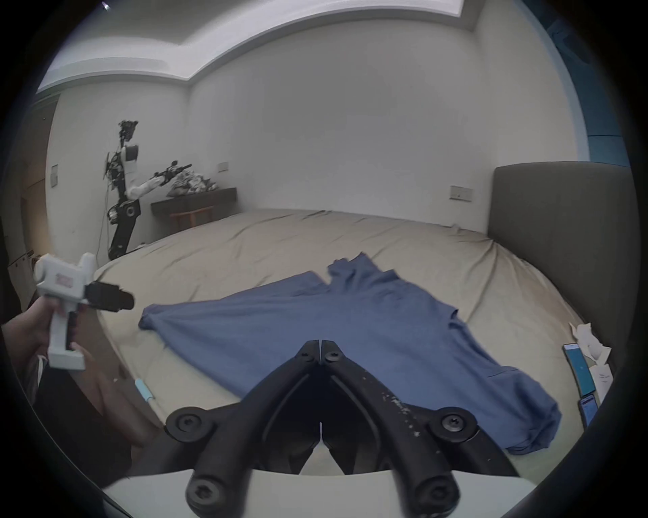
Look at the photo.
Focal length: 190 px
What depth would a depth sensor at the camera report for the surface at (418, 361), in centimeters? Leave out the unit. 25.3
What depth would a depth sensor at the camera report for the surface at (446, 403), in centimeters? Leave out the unit. 17.5
What depth would a depth sensor at the camera report for the surface at (278, 278), in centimeters? Leave out the unit. 51.7
What depth would a depth sensor at the camera report for the surface at (307, 308), in centimeters? Leave out the unit. 39.0
What depth would a depth sensor at the camera report for the surface at (157, 253), in centimeters? Leave out the unit. 70.9
What depth would a depth sensor at the camera report for the surface at (395, 173), in centimeters? Leave out the unit. 121.6
Less than 40 cm between the lens and the surface at (293, 267)? no
